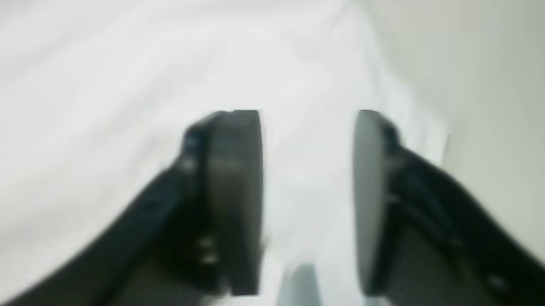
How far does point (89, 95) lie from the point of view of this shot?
283 millimeters
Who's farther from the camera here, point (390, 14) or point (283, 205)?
Point (390, 14)
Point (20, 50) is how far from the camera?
306 millimeters
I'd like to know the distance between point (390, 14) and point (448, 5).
41 millimeters
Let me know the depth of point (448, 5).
285 millimeters
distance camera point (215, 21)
301 millimeters
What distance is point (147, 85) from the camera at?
282 millimeters
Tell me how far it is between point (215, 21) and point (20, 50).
126 millimeters
